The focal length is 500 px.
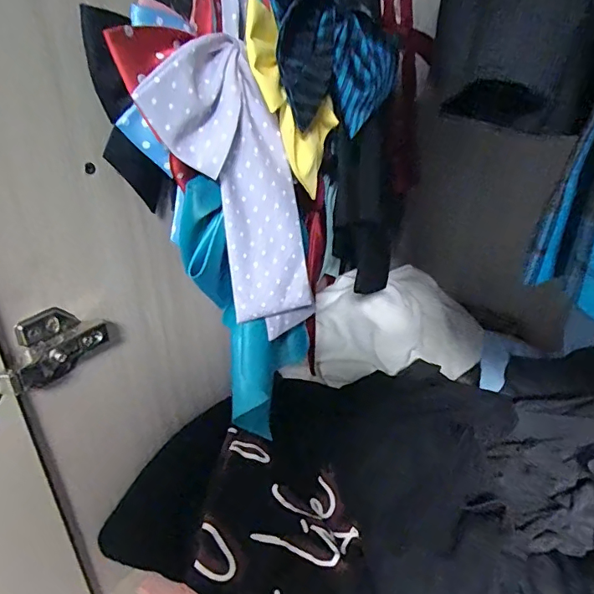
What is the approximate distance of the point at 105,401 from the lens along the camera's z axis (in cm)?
40.7

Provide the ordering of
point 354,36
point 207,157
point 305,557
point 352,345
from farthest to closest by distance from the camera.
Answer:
point 352,345, point 305,557, point 354,36, point 207,157

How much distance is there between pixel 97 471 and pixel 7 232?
0.216m

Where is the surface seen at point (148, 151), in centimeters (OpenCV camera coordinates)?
(-9.8, -9.7, 33.0)

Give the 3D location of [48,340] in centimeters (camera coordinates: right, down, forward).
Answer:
(-17.4, 3.0, 34.8)

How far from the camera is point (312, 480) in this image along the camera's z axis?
0.471 metres

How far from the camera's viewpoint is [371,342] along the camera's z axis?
56.5cm

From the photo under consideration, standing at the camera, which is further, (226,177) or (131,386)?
(131,386)

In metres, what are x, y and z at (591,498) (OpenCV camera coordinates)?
(0.258, 0.176, 0.436)

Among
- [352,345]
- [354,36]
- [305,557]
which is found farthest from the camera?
[352,345]

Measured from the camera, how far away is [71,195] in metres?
0.341

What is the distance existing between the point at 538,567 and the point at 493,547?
53 mm

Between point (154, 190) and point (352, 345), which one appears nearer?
point (154, 190)

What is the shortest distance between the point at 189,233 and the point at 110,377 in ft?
0.523

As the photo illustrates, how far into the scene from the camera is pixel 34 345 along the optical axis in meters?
0.344

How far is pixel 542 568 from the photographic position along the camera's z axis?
1.272ft

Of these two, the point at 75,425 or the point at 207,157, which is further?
the point at 75,425

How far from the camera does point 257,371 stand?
399 mm

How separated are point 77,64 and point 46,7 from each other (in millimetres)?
34

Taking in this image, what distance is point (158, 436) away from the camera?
1.526 ft

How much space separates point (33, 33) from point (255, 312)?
0.222m

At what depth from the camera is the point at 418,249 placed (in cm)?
78.2

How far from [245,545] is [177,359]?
17.1 cm
